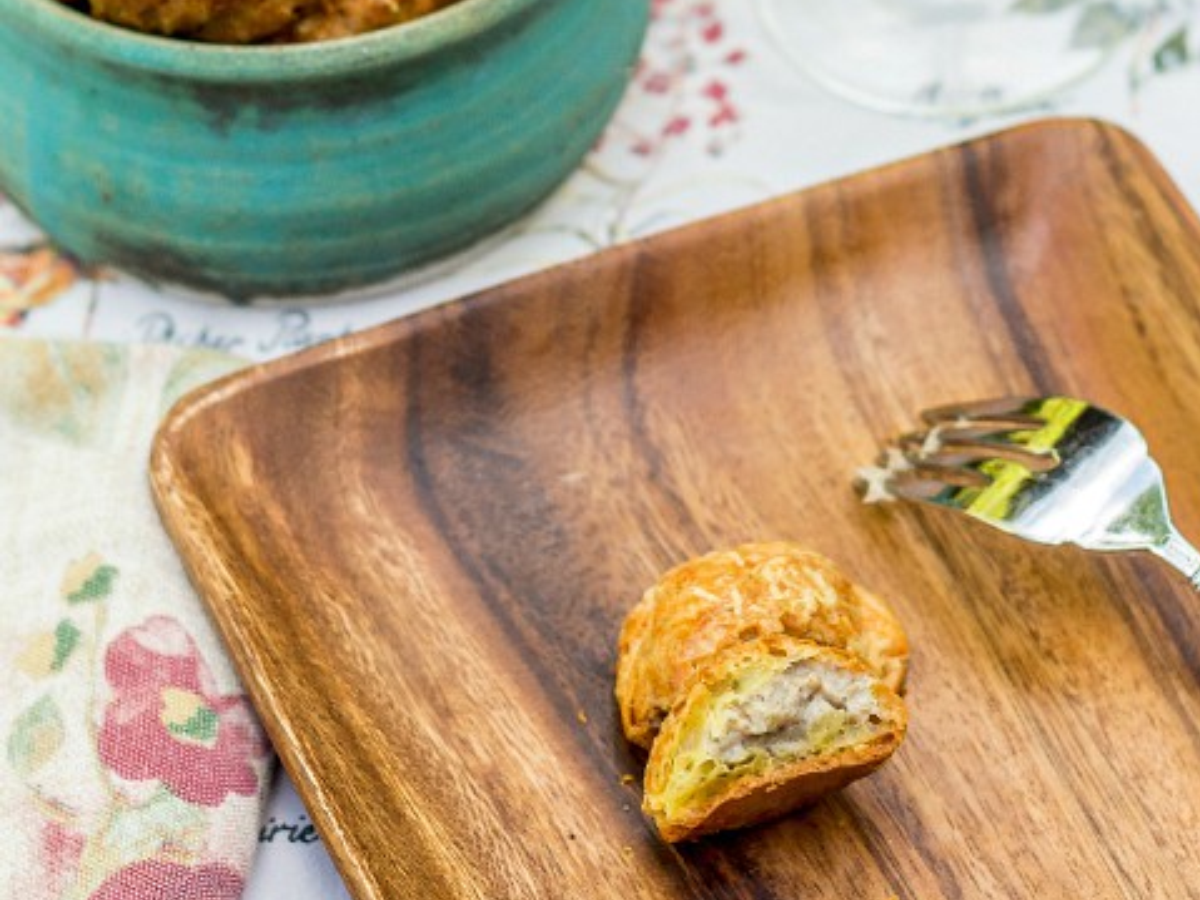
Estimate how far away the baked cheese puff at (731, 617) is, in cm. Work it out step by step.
Opposite edges: (615, 699), (904, 633)
Real span ≈ 5.0 cm
Span in the image = √((904 − 615)² + (699 − 633)²) = 296 px
Focal length ≈ 4130 px
Distance from the camera = focal length × real span ÷ span in the image = 4130 × 5.0 ÷ 296 = 69.8 cm
